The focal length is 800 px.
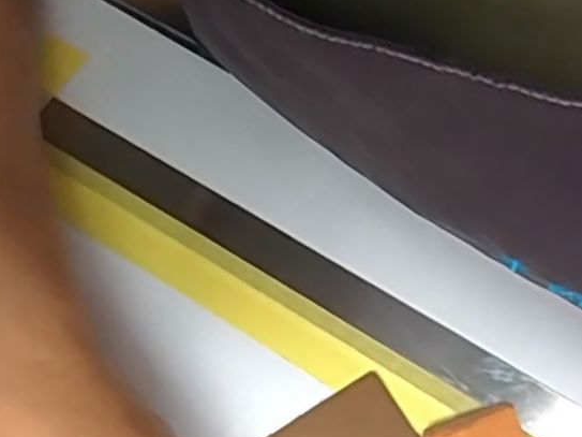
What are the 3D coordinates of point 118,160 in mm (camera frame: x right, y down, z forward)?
(-72, -24, 336)

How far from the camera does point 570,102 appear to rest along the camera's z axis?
19.5 centimetres

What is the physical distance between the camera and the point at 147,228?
31.7cm

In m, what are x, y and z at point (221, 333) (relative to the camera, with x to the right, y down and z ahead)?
(-0.028, 0.046, 0.319)

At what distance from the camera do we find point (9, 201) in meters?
0.26

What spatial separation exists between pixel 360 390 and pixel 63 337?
4.37 inches

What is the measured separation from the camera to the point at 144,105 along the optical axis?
39.1 cm

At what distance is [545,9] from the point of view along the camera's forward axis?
8.01 inches

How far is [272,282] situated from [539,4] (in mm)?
153

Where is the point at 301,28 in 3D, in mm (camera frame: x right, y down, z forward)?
(3, -51, 213)

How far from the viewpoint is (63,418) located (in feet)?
0.77

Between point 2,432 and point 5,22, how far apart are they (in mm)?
168

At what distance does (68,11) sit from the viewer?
1.231 feet

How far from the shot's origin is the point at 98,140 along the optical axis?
340 millimetres

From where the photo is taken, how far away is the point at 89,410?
0.783 feet

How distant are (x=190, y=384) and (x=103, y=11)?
0.18 metres

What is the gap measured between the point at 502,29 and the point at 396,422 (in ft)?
0.49
